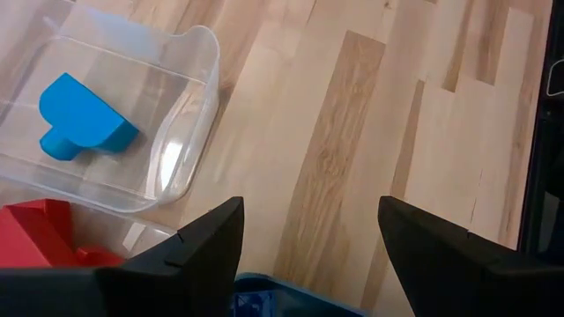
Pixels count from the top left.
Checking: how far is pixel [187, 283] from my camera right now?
60 mm
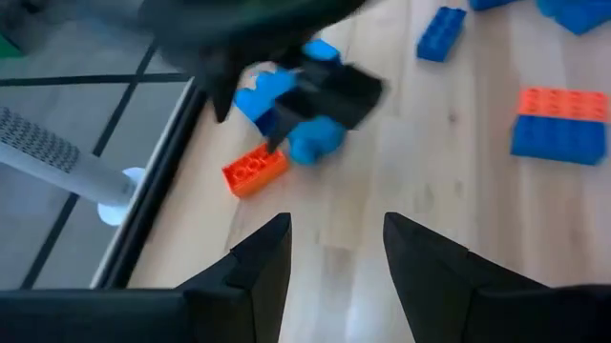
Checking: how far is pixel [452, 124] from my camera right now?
310 mm
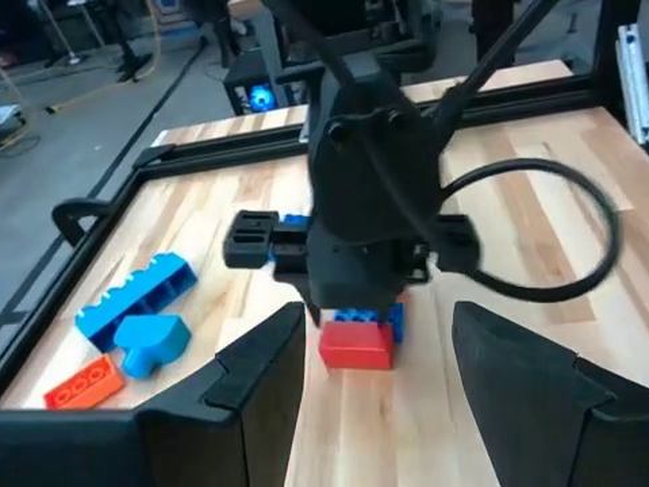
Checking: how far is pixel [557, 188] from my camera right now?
501 mm
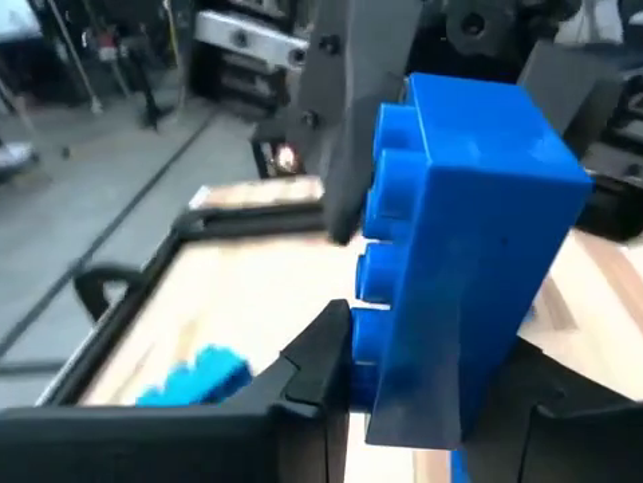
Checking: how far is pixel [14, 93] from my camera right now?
3880 mm
